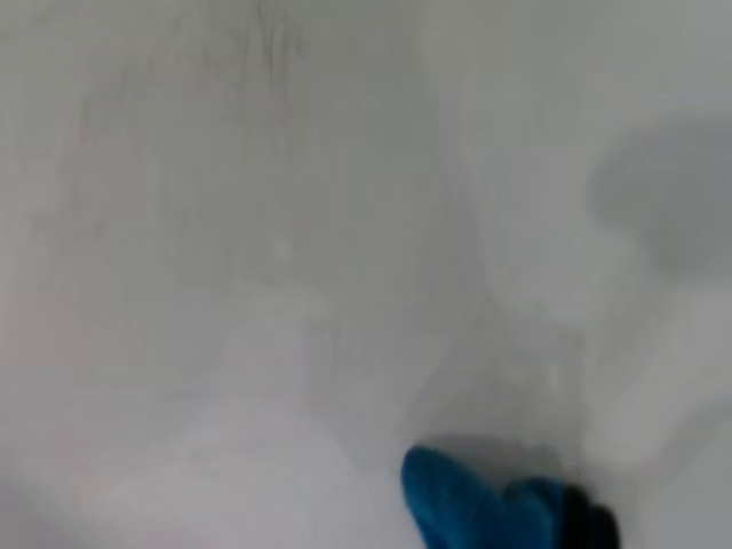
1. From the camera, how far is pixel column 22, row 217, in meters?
0.247
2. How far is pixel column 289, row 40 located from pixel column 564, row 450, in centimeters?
17.0
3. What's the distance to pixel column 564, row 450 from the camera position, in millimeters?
240
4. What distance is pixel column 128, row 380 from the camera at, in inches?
9.7
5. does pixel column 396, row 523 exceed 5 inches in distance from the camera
Yes
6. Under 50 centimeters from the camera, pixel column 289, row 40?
Yes
